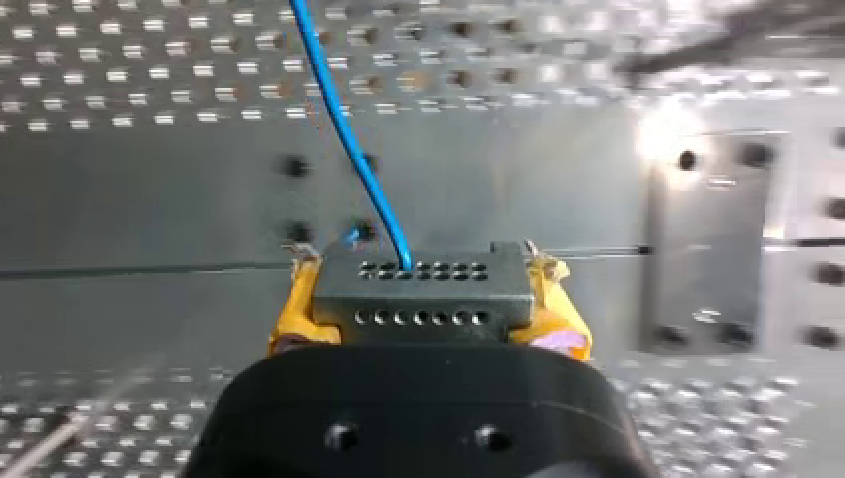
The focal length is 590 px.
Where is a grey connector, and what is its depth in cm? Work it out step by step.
Position in the image: (419, 299)
Opposite edges: (315, 290), (531, 290)
Apparent size = 531 − 315 = 216 px
True size ≈ 4.4 cm
Distance = focal length × true size / apparent size = 590 × 4.4 / 216 = 12.0 cm
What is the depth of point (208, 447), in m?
0.07
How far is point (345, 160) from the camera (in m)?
0.27
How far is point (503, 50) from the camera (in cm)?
25.6
